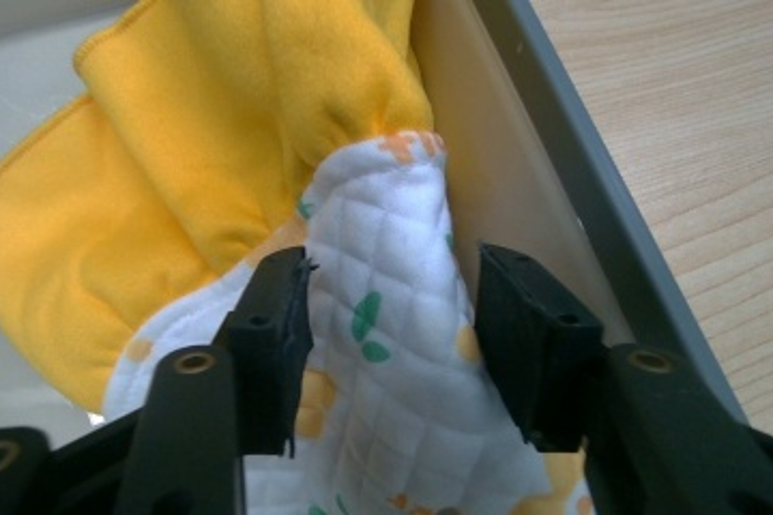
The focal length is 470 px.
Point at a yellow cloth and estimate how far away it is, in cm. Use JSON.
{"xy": [153, 181], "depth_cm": 12.8}
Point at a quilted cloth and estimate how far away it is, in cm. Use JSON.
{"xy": [413, 447], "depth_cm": 9.0}
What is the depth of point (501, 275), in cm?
7.9
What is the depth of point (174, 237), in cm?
13.1
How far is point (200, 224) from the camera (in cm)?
12.5
